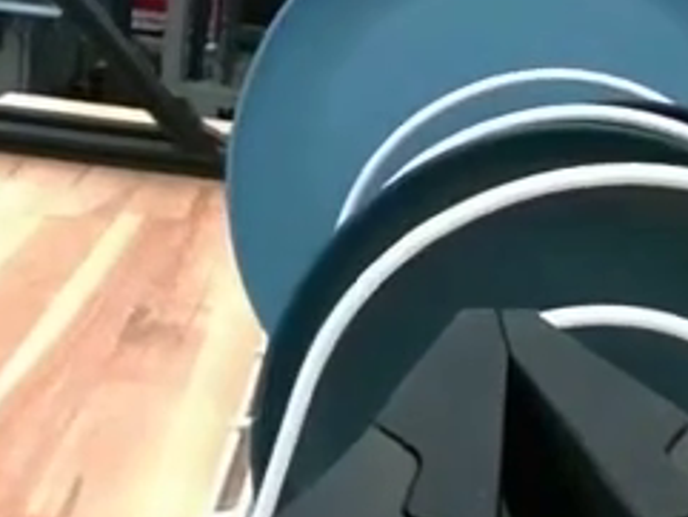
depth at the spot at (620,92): 13.7 inches
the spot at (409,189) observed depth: 10.5 inches
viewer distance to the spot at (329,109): 15.5 inches
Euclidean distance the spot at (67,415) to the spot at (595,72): 11.1 inches
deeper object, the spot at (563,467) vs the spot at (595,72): The spot at (595,72)
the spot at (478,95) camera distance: 14.1 inches
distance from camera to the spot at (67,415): 17.0 inches
